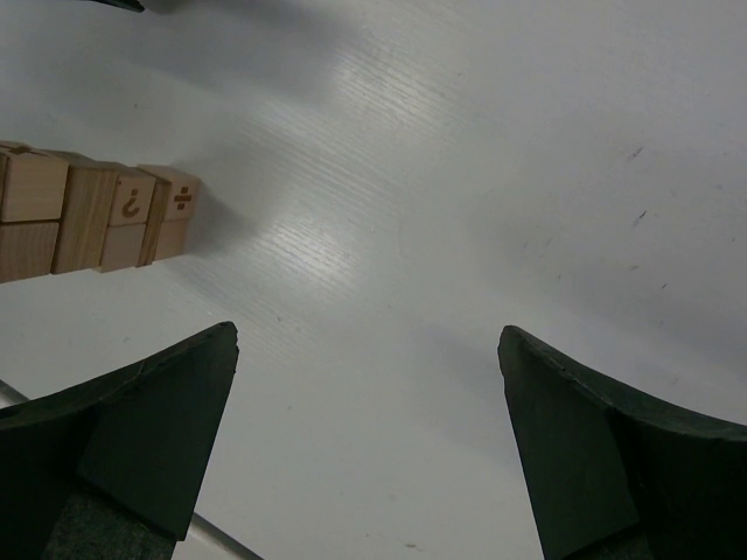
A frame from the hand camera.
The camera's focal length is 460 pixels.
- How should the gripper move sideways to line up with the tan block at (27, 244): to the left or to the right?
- Left
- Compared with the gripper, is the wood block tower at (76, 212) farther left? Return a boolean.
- True
